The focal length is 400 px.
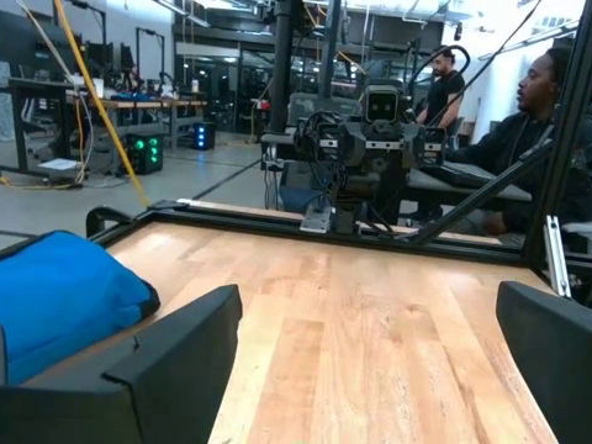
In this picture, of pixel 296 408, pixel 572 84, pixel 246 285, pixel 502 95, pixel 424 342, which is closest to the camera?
pixel 296 408

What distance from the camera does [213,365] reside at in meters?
0.089

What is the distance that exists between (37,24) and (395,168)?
14.197ft

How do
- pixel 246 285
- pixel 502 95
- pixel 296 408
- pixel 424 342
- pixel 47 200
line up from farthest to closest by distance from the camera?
pixel 502 95 > pixel 47 200 > pixel 246 285 > pixel 424 342 > pixel 296 408

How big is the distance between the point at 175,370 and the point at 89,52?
5.636 metres

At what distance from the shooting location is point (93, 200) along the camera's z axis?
12.192ft

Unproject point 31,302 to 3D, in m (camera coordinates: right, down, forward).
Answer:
(-0.230, 0.071, 0.369)

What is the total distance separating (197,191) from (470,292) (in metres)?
3.806

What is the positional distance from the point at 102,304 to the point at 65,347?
4.9 cm

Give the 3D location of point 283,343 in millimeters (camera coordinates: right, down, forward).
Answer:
(-13, 133, 439)

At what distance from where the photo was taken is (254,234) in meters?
0.771

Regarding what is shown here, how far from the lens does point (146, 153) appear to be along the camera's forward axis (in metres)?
5.030

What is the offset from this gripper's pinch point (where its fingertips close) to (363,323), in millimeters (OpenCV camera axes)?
(64, 106, 382)

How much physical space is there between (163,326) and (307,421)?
29.7 centimetres

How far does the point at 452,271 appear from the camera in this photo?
67.2cm

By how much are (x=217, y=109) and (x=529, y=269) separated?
19.053ft

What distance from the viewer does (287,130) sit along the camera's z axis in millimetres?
1262

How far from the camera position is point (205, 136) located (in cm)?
616.6

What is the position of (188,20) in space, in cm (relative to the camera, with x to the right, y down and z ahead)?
(-146.6, -276.9, 563.6)

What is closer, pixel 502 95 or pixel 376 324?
pixel 376 324

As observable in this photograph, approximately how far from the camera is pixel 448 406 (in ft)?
1.177

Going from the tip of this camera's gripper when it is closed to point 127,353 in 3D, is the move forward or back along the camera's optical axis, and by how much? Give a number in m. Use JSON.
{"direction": "back", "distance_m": 0.038}

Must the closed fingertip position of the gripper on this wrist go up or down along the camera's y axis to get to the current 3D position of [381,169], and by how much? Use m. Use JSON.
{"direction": "up", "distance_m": 0.097}

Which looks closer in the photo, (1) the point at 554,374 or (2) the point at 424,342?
(1) the point at 554,374

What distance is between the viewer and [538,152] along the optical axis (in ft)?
2.209

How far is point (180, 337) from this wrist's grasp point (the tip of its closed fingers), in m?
0.053
